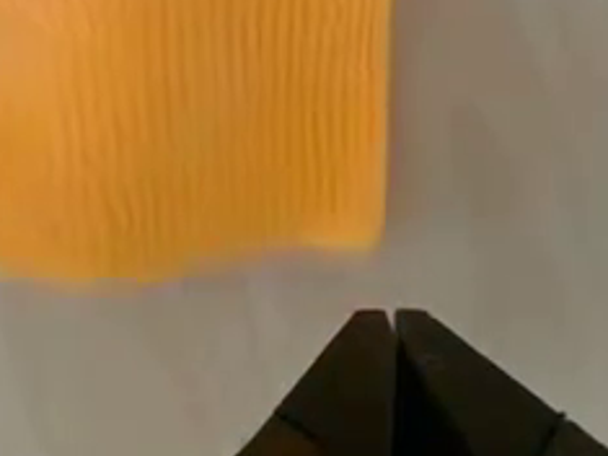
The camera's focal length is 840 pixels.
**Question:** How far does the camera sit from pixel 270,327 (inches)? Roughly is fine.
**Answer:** Maybe 5 inches.

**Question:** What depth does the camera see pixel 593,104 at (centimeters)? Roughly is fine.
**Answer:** I'd say 12 centimeters.

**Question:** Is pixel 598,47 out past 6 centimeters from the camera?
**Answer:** Yes.

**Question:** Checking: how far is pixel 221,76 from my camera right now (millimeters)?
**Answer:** Looks like 122 millimeters.

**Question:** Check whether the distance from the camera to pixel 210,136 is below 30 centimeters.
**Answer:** Yes.

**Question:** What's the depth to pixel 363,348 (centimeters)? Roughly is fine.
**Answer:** Somewhere near 9 centimeters.

